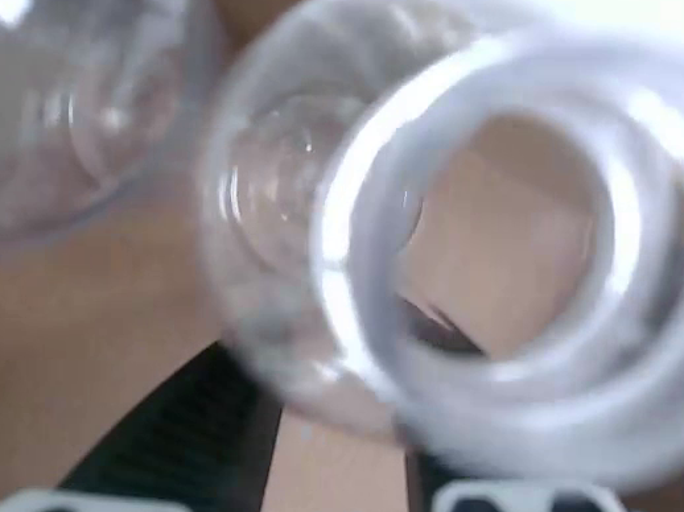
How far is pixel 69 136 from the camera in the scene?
5.29 inches

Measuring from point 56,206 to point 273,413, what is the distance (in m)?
0.068

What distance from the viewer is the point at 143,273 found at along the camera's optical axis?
0.454 ft

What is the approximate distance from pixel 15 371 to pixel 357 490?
8.4 centimetres

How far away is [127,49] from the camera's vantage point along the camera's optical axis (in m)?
0.134

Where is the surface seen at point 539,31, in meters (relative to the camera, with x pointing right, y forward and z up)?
(0.048, 0.146, 0.055)

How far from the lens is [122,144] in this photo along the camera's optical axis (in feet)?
0.445

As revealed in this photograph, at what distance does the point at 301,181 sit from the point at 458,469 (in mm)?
75

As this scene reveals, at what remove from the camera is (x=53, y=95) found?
134 mm

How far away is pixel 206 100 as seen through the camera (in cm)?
13.9

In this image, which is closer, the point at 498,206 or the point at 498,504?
the point at 498,504

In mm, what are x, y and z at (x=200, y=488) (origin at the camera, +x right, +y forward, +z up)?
(-22, 92, -36)

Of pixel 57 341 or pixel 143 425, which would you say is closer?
pixel 143 425

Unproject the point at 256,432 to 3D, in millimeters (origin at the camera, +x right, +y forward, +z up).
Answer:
(-16, 111, -33)

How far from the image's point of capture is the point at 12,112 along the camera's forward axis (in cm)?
13.3

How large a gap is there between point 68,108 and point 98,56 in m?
0.014

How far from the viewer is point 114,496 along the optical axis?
0.086 metres

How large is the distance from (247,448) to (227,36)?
92 mm

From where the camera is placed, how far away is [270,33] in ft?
0.465

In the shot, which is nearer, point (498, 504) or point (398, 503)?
point (498, 504)

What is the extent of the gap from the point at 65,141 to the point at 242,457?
0.081 m
